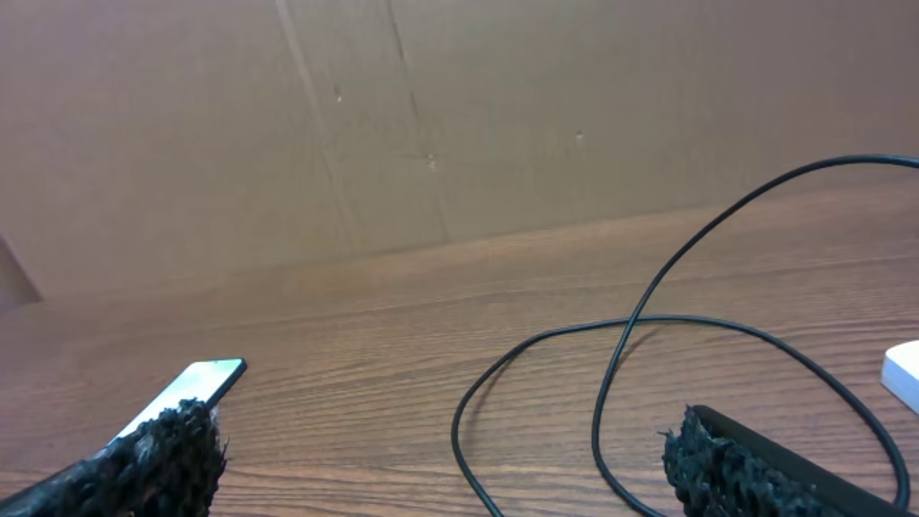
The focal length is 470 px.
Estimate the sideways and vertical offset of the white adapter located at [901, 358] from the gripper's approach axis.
right: 26.4cm, down: 9.8cm
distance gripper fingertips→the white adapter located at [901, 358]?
32.2cm
